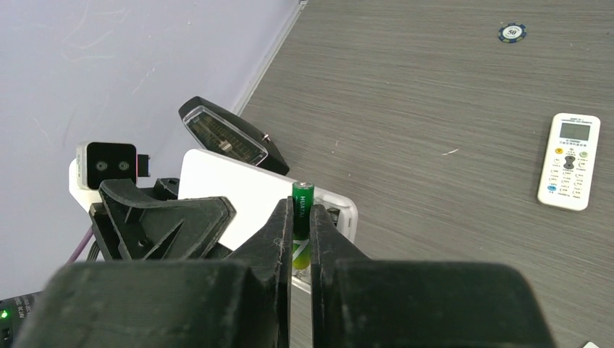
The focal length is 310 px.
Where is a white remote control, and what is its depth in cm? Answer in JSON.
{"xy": [563, 191], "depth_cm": 38.2}
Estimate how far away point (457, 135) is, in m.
0.482
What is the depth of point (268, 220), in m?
0.116
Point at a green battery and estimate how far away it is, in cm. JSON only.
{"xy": [303, 188], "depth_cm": 13.7}
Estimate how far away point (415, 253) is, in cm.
44.0
